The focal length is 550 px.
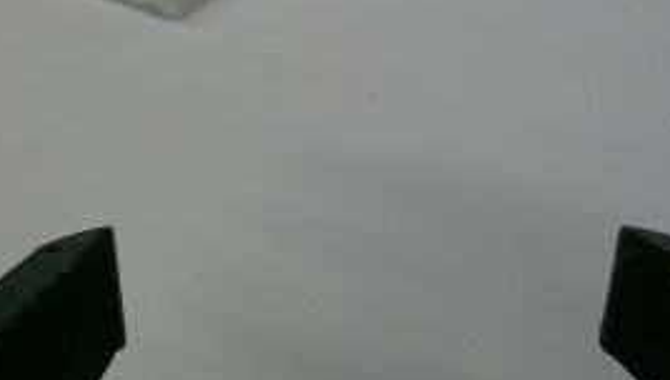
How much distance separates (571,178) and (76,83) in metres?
0.183

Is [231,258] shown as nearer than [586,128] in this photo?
Yes

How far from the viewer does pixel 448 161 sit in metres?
0.180

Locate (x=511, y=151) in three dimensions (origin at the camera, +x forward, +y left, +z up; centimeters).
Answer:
(18.3, -5.8, 1.3)

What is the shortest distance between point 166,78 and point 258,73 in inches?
1.42

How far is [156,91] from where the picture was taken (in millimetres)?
205

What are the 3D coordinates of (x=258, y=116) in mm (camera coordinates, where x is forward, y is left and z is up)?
(195, 28, 26)

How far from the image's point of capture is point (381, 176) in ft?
0.578

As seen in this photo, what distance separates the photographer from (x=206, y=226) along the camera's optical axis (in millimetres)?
163

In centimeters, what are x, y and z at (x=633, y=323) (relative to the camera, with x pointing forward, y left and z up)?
(9.0, -4.9, -2.2)

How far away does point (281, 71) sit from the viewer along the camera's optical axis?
21.2 cm

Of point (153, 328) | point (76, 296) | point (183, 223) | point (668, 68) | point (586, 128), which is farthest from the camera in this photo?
point (668, 68)

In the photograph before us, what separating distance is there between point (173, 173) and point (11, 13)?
13.6cm

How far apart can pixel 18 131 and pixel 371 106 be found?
12.7cm

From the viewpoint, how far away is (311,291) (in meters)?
0.149

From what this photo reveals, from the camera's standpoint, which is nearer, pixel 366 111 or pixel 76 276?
pixel 76 276

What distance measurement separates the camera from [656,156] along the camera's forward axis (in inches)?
7.14

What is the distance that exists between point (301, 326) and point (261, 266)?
22 millimetres

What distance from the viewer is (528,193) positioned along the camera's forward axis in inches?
6.74

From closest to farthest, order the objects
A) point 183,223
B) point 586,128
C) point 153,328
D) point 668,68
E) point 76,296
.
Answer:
point 76,296, point 153,328, point 183,223, point 586,128, point 668,68

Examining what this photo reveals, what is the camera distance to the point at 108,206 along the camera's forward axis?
16.8 cm

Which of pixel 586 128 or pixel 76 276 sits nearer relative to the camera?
pixel 76 276

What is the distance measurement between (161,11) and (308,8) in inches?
2.53
